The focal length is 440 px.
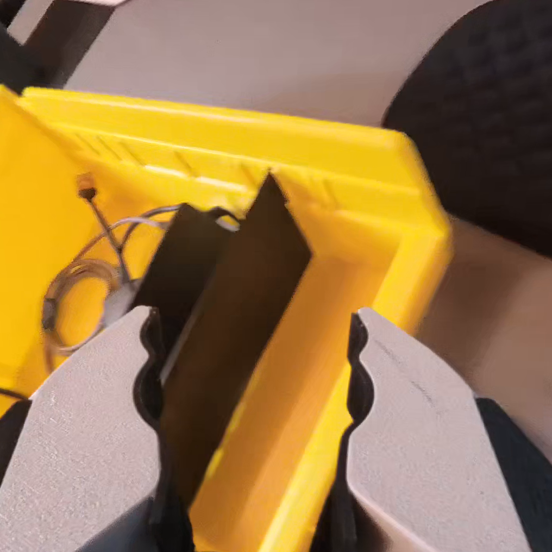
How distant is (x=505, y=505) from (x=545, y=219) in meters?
0.182

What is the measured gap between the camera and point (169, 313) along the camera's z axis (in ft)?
0.788

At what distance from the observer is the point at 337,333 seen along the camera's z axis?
0.803 feet

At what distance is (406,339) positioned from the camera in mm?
110

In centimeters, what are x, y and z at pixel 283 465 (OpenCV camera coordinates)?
(0.3, 10.6, 22.5)

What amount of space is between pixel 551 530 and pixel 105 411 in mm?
79

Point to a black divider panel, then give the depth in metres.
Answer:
[232,330], 0.222 metres

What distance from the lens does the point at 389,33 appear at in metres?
0.324

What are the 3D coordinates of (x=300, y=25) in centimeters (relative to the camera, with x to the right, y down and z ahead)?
(1.6, -18.1, 36.5)

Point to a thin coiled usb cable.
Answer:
(78,274)

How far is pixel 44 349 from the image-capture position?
0.332m

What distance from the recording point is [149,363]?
0.097 metres

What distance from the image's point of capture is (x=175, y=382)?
19.5 centimetres

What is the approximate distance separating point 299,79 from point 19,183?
213 mm

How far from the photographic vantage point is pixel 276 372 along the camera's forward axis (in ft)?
0.816
